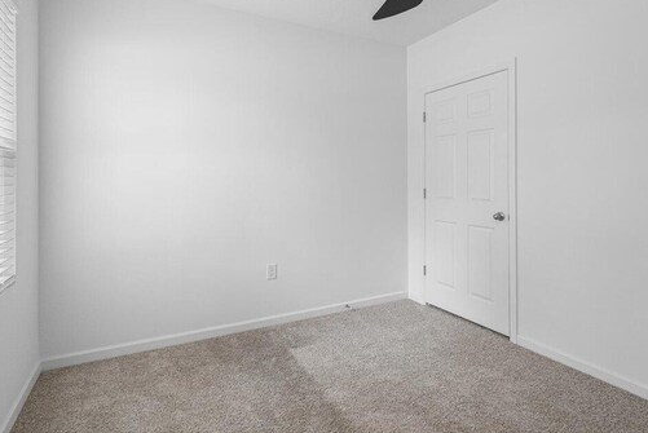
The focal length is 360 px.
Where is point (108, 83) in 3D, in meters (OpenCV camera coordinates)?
(-1.43, -0.88, 2.25)

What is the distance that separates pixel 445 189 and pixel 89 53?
291 cm

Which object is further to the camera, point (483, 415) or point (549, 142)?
point (549, 142)

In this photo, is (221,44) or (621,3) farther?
(221,44)

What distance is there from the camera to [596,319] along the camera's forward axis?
2349 mm

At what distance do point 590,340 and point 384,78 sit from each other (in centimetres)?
255

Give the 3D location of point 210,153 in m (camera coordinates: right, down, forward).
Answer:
(-0.86, -0.48, 2.63)

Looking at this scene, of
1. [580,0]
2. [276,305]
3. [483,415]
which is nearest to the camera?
[483,415]

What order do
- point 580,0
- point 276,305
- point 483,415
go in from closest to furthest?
1. point 483,415
2. point 580,0
3. point 276,305

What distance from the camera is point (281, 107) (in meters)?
2.93

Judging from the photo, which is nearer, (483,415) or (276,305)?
(483,415)

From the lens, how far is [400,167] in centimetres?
361

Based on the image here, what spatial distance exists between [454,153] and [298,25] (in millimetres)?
1721

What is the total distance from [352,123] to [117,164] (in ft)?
6.50

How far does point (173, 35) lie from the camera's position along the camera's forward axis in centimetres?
245

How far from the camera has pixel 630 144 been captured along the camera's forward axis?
2141 millimetres

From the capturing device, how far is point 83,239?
226 centimetres

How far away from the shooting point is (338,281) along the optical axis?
10.9 ft

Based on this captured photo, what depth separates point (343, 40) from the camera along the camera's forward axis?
3.21 meters

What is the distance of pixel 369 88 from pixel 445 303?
6.79ft

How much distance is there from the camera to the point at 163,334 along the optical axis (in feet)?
8.40

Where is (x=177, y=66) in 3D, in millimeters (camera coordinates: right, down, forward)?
(-1050, -1077, 2466)

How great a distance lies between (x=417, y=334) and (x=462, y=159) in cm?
146
